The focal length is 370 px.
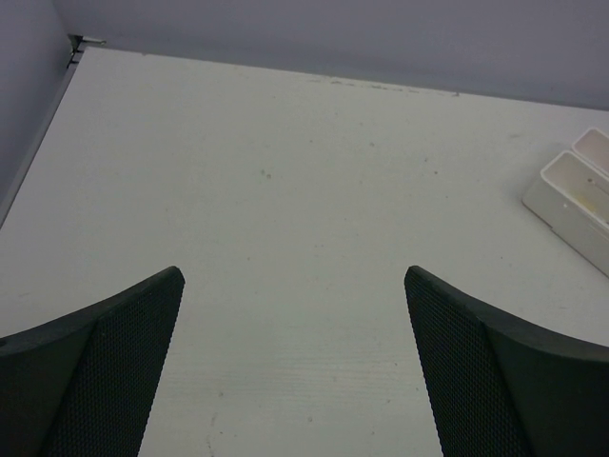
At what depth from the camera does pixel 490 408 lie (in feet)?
0.271

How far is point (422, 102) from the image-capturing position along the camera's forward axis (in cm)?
66.5

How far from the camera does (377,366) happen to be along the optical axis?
40.7cm

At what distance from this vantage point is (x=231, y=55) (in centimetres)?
65.9

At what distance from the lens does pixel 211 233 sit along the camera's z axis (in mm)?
460

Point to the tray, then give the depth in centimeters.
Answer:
(571, 200), 50.5 centimeters

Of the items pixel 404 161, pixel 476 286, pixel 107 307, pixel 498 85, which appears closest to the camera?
pixel 107 307

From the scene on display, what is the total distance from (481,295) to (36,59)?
28.19 inches

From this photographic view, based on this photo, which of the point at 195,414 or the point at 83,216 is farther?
the point at 83,216

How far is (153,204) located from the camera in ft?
1.539

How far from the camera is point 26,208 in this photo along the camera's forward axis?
1.437ft

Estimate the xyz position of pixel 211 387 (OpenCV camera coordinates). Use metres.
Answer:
(-0.099, 0.156, 0.370)

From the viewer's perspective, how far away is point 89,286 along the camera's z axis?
40.2 centimetres

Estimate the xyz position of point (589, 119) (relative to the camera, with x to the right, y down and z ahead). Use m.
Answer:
(0.549, -0.220, 0.721)

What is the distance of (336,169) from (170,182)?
232 millimetres

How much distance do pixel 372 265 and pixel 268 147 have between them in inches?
9.16

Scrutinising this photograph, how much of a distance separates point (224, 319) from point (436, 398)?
1.063 ft

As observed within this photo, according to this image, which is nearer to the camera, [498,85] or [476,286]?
[476,286]
